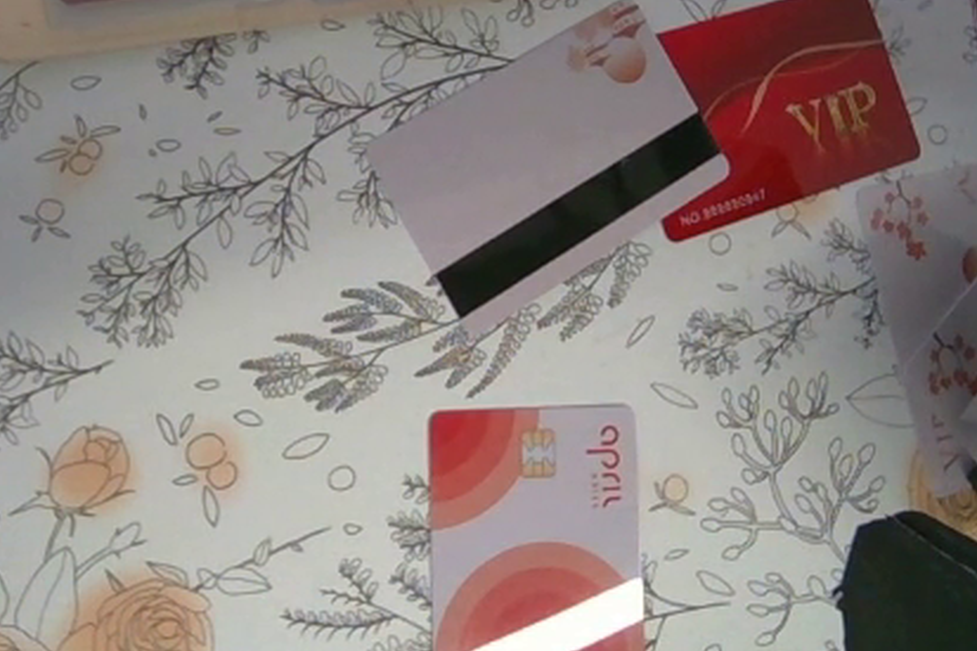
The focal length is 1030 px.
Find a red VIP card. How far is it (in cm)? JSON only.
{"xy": [788, 76], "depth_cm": 28.0}
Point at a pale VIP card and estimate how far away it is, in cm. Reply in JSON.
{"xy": [538, 637], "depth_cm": 24.4}
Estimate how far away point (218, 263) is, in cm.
23.8
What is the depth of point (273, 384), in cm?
23.8
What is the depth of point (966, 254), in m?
0.29
